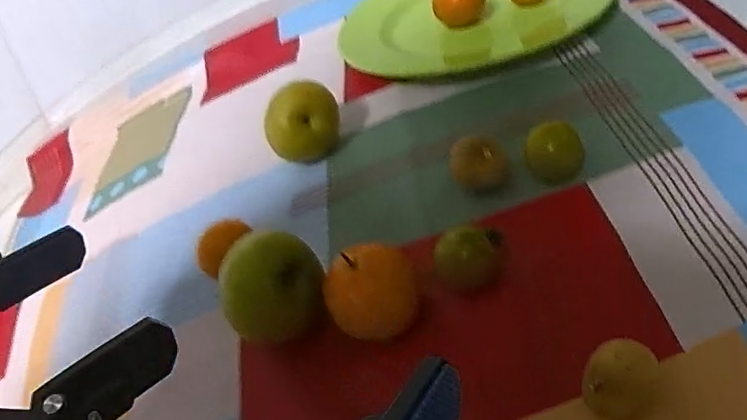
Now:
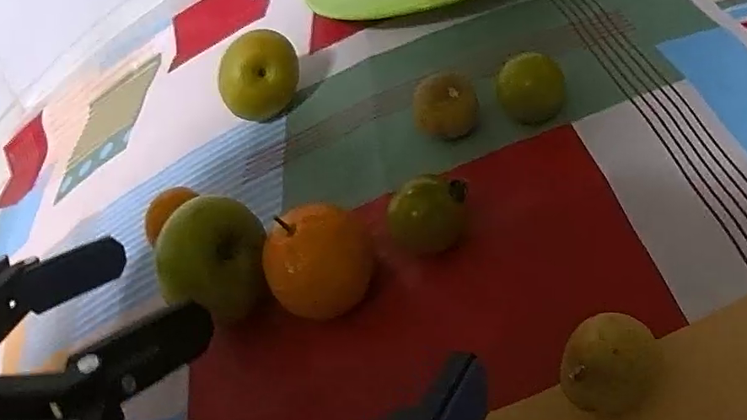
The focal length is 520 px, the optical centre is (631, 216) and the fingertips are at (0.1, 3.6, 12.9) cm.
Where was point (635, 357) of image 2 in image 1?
[642, 374]
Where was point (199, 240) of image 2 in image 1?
[267, 270]
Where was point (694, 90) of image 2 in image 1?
[691, 155]
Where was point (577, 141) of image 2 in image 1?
[592, 198]
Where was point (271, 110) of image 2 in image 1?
[313, 154]
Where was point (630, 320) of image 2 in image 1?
[638, 345]
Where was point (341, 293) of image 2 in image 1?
[394, 319]
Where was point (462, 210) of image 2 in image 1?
[498, 253]
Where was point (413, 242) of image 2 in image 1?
[458, 279]
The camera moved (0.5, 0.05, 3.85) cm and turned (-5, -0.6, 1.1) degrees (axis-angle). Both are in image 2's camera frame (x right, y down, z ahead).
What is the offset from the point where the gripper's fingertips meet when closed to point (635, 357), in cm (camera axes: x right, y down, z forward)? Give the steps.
In image 1: (642, 374)
Lens distortion: too large to triangulate
Estimated depth ≈ 13.0 cm
Right of the camera = (x - centre x) × depth / focal length = (635 - 631) × 13.0 / 520 = 0.1 cm
Down from the camera = (y - centre y) × depth / focal length = (357 - 216) × 13.0 / 520 = 3.5 cm
Offset = (right, down, depth) - fingertips = (0.1, 3.5, 13.0) - (0.1, 3.6, 12.9) = (0.0, -0.1, 0.1) cm
Between the fingers? yes
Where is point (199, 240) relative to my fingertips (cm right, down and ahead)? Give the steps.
In image 1: (267, 270)
Lens distortion: too large to triangulate
Estimated depth ≈ 13.1 cm
Right of the camera ≈ -14.7 cm
Down from the camera ≈ 0.8 cm
Offset = (right, down, depth) - fingertips = (-14.7, 0.8, 13.1) - (0.1, 3.6, 12.9) = (-14.8, -2.8, 0.2) cm
Between the fingers? no
